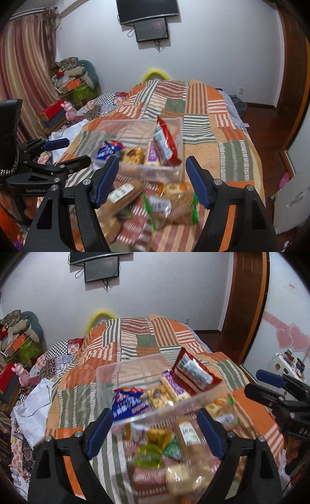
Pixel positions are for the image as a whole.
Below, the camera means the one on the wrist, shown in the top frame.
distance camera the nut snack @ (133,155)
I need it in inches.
11.8 in.

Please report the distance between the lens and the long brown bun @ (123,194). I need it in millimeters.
199 mm.

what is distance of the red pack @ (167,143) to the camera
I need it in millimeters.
229 mm.

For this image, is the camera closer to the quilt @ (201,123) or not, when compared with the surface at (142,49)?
Yes.

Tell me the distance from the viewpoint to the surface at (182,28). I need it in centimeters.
103.1 cm.

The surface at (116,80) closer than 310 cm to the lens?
Yes.

